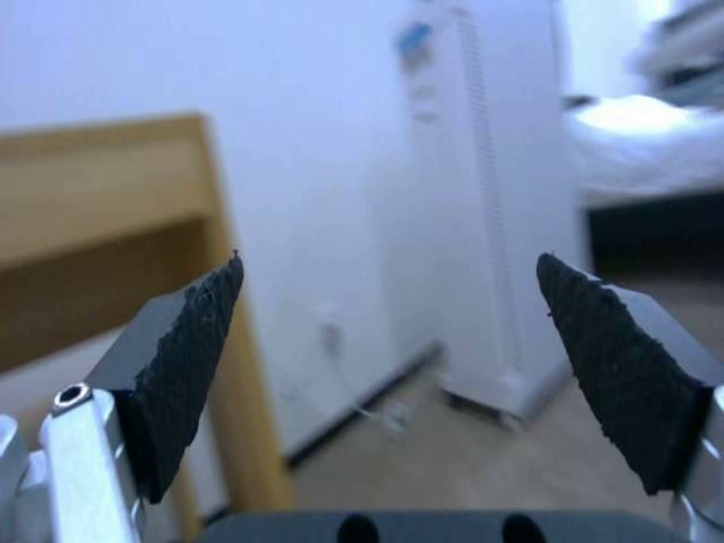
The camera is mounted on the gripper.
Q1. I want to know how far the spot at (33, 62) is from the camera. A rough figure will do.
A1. About 36in.

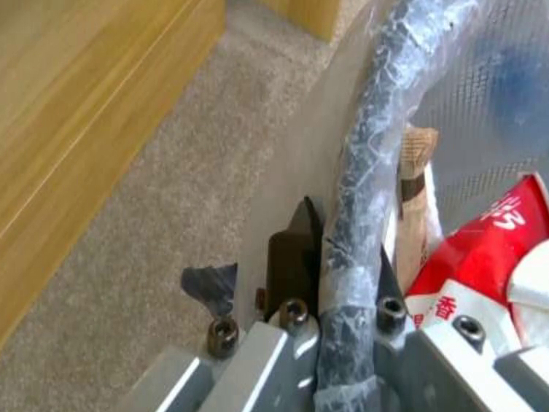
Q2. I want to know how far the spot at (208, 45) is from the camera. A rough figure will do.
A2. About 21in.

